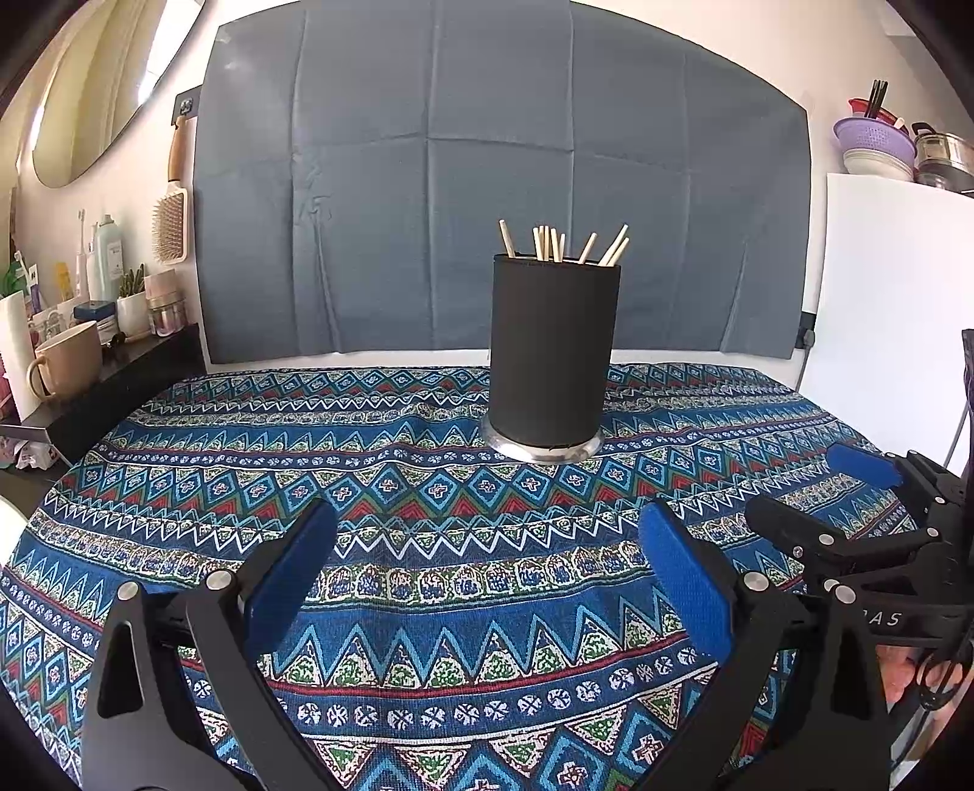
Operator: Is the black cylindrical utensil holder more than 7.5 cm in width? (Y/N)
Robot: Y
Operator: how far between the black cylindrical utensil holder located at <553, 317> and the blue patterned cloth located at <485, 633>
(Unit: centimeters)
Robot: approx. 21.4 cm
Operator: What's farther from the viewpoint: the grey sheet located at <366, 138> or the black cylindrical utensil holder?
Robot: the grey sheet
